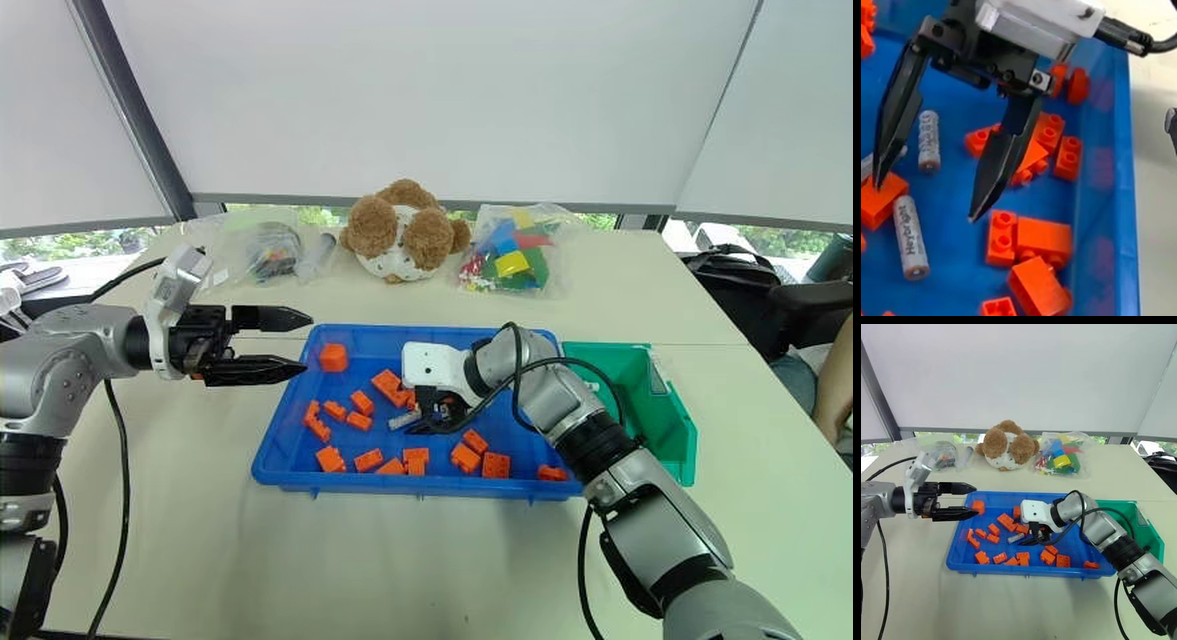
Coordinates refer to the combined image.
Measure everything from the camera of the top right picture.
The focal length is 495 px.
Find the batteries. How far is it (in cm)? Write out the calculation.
Position in the image: (911, 235)
Opposite edges: (901, 197), (918, 279)
Size in the image = sqrt((918 - 901)**2 + (279 - 197)**2) = 84 px
Actual size ~ 4.4 cm
Depth = focal length * actual size / size in the image = 495 * 4.4 / 84 = 25.9 cm
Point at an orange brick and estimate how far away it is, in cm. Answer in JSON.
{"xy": [877, 199], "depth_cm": 26.8}
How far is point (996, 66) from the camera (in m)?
0.241
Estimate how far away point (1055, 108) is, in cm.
37.0
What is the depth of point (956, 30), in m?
0.238
